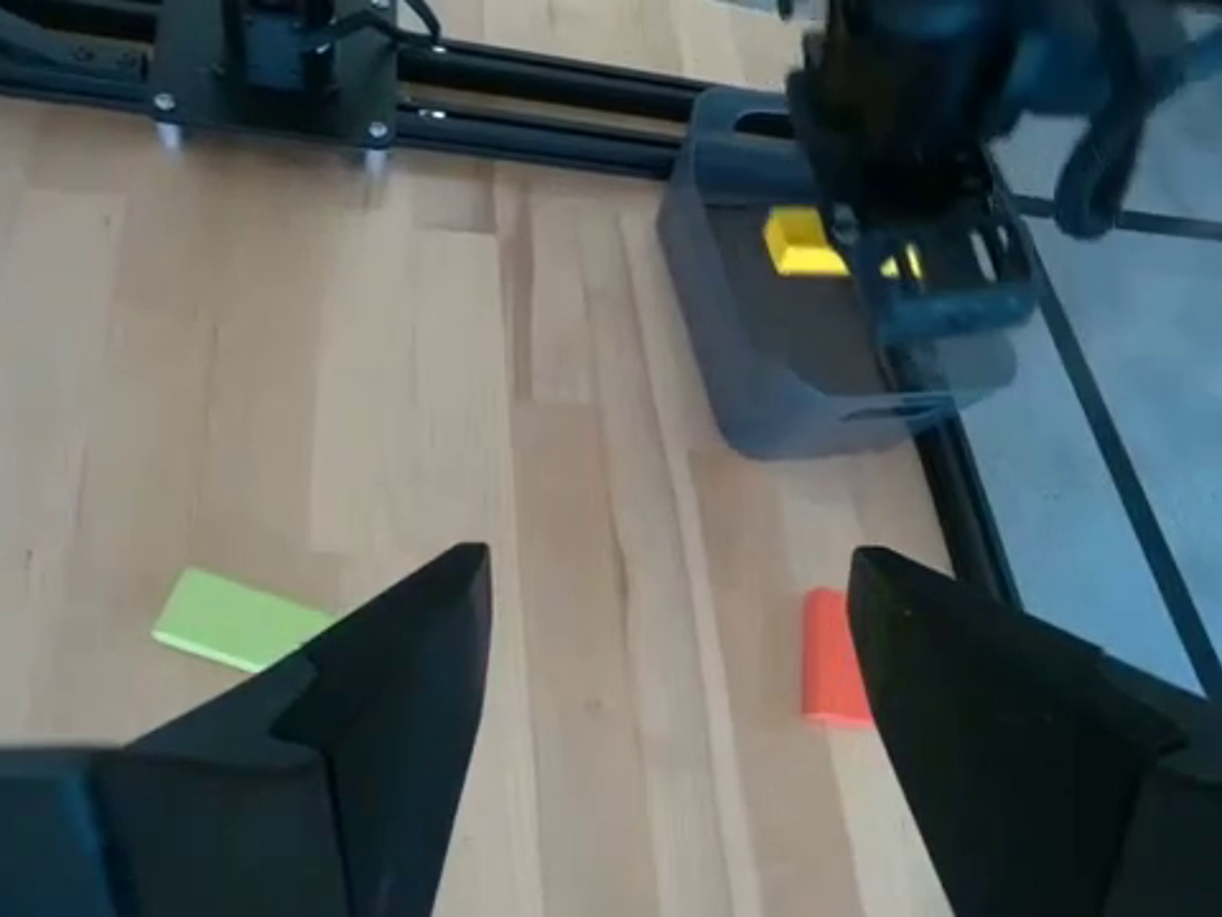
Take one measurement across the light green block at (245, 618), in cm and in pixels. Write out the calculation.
Physical span ≈ 2.9 cm
Endpoints: (230, 662), (256, 590)
Span in pixels = sqrt((256 - 230)^2 + (662 - 590)^2) = 77 px
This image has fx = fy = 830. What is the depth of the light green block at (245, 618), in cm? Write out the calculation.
Depth = focal length * physical span / span in pixels = 830 * 2.9 / 77 = 31.3 cm
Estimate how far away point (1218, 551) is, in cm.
170.1
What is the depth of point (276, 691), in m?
0.068
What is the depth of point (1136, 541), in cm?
164.8
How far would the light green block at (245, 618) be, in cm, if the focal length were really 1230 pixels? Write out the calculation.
Depth = focal length * physical span / span in pixels = 1230 * 2.9 / 77 = 46.3 cm
